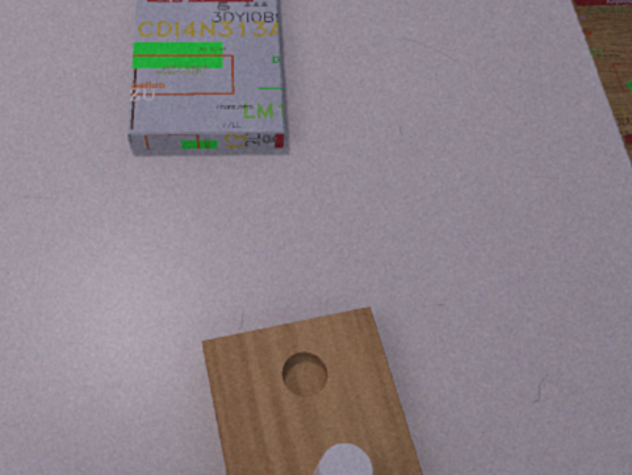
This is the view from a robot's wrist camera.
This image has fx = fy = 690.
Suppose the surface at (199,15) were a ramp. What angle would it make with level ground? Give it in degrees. approx. 0°
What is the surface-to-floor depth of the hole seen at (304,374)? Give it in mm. approx. 6 millimeters
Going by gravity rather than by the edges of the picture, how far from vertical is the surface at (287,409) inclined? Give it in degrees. approx. 90°
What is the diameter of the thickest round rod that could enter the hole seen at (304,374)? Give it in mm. approx. 18 millimeters
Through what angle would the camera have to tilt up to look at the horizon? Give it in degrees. approx. 62°
